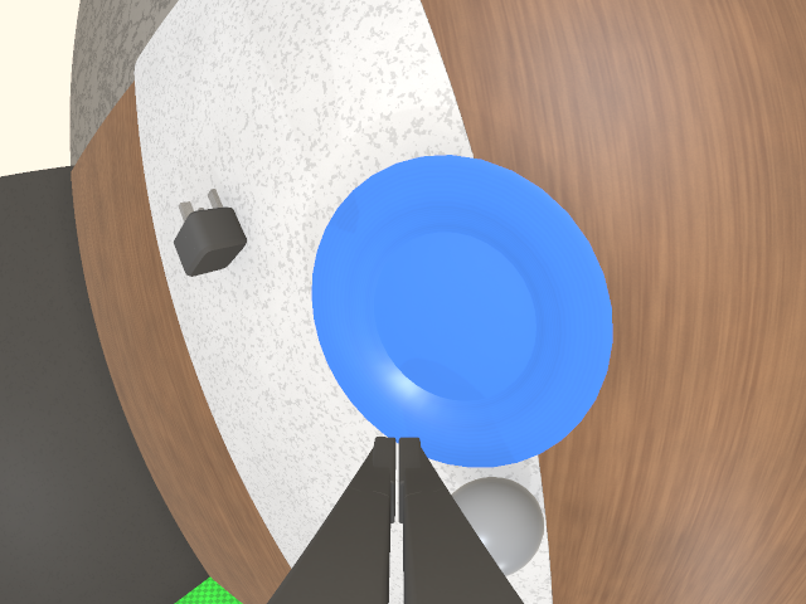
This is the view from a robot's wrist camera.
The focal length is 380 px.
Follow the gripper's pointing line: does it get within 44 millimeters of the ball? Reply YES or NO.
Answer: NO
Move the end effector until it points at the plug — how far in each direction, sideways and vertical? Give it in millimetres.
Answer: left 112; up 81
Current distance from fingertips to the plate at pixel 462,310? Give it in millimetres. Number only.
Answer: 69
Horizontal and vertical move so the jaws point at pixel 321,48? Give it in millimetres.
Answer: left 40; up 180
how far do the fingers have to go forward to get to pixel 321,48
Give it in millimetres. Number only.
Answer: 65
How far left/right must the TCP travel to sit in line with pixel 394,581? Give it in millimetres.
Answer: left 4
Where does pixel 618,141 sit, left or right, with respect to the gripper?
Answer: right
